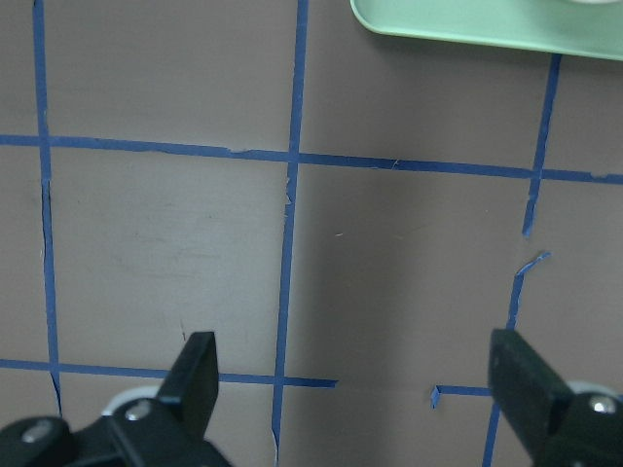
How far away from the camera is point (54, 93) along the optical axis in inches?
16.51

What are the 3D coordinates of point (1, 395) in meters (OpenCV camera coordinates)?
(-0.340, 0.175, 0.483)

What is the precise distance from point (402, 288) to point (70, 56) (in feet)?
1.255

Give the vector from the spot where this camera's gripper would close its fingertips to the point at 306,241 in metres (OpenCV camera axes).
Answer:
(-0.025, -0.029, 0.292)

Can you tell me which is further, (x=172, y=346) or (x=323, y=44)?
(x=172, y=346)

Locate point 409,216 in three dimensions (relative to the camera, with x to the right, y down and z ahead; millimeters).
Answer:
(88, -15, 448)

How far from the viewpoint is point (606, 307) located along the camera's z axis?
472 millimetres

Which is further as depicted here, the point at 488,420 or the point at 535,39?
the point at 488,420

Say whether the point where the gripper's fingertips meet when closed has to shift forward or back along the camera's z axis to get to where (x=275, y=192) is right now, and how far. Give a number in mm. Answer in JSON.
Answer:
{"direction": "forward", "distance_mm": 282}

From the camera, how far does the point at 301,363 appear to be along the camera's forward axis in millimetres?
480

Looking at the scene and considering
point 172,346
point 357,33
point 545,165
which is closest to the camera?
point 357,33

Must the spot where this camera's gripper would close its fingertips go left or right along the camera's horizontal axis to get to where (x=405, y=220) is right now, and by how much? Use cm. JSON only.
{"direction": "right", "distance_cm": 7.3}

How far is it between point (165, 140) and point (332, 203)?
169 millimetres

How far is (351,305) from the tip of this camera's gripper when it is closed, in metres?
0.311

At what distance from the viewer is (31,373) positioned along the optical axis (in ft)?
1.568

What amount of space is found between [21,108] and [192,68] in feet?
0.538

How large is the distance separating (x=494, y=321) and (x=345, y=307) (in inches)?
6.14

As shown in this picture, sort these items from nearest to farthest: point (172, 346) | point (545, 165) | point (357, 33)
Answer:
point (357, 33) < point (545, 165) < point (172, 346)

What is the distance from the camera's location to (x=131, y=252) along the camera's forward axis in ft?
1.479

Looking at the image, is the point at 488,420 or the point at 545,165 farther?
the point at 488,420

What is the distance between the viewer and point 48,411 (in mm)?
487

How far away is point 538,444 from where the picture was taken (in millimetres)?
106

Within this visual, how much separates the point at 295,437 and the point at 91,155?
36.0 centimetres

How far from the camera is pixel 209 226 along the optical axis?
0.446 meters

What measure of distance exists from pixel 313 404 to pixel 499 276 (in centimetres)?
23.7

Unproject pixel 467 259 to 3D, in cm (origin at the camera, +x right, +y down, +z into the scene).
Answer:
(14.9, 2.8, 45.8)

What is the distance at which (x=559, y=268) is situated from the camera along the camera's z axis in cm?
46.1
